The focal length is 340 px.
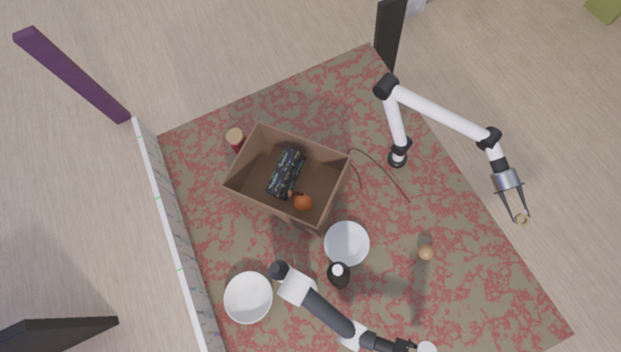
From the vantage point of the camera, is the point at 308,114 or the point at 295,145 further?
the point at 308,114

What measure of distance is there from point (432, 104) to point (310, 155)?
1.760 feet

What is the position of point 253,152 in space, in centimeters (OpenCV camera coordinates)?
(-23.5, -9.8, 138.5)

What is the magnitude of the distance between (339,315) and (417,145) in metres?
0.778

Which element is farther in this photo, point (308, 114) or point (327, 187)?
point (308, 114)

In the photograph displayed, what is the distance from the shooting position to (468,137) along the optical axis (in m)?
2.330

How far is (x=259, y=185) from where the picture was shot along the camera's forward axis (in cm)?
141.1

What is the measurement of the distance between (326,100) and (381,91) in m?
0.539

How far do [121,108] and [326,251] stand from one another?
6.920ft

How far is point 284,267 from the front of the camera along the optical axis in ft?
3.660

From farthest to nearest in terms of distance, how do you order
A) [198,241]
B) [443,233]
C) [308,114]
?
[308,114], [198,241], [443,233]

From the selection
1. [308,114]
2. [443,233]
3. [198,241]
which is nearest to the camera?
[443,233]

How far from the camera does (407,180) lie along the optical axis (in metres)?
1.358

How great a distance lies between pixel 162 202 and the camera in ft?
4.161

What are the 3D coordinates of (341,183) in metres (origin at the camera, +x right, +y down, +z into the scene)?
(0.114, 0.028, 1.251)

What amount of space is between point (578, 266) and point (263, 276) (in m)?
1.911

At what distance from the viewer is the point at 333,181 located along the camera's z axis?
138.5 cm

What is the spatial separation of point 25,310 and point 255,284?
193.8cm

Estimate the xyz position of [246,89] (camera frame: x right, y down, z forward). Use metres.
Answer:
(-0.506, -0.684, 2.665)

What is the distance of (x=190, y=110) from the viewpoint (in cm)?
264.3

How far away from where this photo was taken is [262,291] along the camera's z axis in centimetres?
125.2

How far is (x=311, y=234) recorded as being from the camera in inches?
51.49
